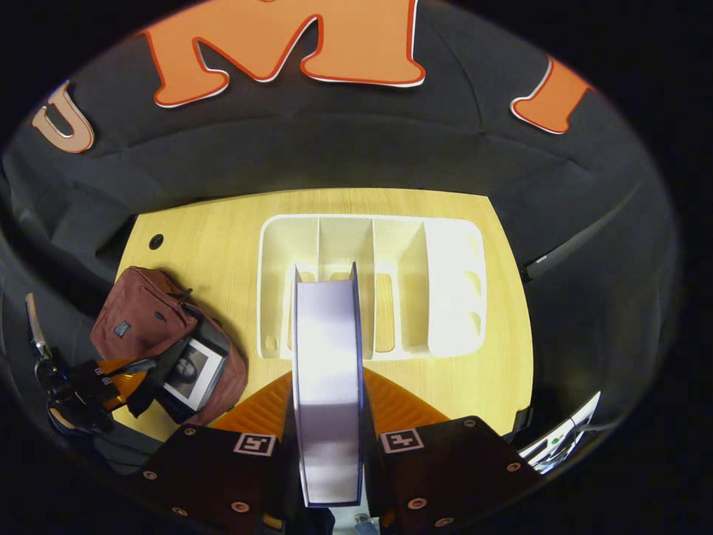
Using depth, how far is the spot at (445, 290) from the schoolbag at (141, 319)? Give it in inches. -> 22.0
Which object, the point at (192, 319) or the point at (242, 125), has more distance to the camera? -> point at (192, 319)
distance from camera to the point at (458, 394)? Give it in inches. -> 16.0
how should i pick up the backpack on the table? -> grab it by a strap or the top, gently
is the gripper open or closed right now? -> closed around something
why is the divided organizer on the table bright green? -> it's not green, the divided organizer is white.
